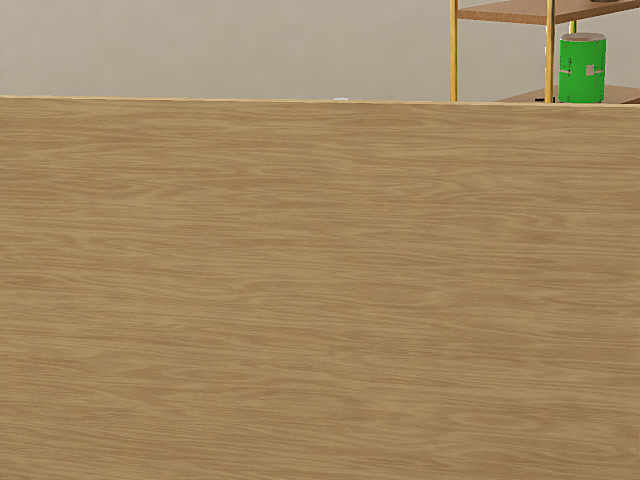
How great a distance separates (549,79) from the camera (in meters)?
1.73

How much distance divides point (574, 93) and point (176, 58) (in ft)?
13.89

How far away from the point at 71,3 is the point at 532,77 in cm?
259.9

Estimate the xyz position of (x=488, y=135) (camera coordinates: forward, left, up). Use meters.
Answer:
(1.517, -0.221, 0.137)

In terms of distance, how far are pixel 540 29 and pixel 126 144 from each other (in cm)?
351.6

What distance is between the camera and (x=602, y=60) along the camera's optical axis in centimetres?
187.5

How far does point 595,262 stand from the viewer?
5.027 ft

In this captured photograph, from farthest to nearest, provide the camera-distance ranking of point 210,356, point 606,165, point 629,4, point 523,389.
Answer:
point 629,4, point 210,356, point 523,389, point 606,165

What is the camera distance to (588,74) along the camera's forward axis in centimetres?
187.0

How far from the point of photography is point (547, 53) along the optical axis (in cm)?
172.0

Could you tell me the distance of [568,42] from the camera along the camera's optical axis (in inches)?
73.53

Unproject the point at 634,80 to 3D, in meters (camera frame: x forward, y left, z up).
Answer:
(4.727, -1.284, 0.651)

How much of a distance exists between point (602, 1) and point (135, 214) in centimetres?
81.6

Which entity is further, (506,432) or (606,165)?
(506,432)

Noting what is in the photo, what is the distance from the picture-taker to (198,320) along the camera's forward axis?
67.35 inches

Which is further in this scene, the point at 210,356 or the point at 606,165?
the point at 210,356

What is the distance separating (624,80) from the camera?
15.579ft

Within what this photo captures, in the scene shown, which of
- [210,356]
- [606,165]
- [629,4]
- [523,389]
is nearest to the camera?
[606,165]

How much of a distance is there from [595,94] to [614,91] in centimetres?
13.2

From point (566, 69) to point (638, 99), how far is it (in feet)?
0.49

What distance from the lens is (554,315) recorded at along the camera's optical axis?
156.9 cm

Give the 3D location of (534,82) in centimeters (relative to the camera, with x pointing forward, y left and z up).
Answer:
(495.0, -91.7, 67.3)
